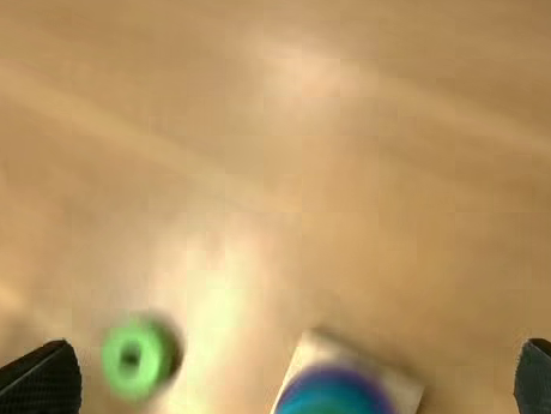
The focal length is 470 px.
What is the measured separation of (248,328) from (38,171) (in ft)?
0.734

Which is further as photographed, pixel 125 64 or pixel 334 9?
pixel 125 64

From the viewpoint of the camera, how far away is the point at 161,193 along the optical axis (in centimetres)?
36.8

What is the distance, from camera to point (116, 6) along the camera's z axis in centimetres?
39.9

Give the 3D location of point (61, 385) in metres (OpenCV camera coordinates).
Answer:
(-0.041, 0.035, 0.092)

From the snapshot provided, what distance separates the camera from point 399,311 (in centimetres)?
31.4

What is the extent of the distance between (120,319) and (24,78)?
23.0 cm

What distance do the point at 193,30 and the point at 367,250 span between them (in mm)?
224

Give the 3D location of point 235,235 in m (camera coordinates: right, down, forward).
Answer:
(-0.029, 0.021, 0.349)

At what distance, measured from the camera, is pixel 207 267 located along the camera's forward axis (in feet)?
1.154

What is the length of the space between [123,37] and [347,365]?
1.033 ft

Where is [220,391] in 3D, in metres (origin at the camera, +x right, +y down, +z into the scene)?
(-0.039, 0.133, 0.338)

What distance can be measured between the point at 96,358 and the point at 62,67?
0.803ft

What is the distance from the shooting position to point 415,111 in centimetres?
32.7

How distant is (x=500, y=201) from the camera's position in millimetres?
306

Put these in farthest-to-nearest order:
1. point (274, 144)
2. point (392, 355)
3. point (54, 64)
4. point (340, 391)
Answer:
1. point (54, 64)
2. point (274, 144)
3. point (392, 355)
4. point (340, 391)

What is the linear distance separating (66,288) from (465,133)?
326mm

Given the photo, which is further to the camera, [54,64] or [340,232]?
[54,64]

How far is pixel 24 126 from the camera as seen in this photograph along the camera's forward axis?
0.407 meters

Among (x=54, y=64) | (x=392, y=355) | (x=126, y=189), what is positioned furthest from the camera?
(x=54, y=64)

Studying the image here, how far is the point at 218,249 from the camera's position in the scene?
0.351 metres

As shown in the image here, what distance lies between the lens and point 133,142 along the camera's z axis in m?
0.379

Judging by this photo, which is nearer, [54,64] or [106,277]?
[106,277]
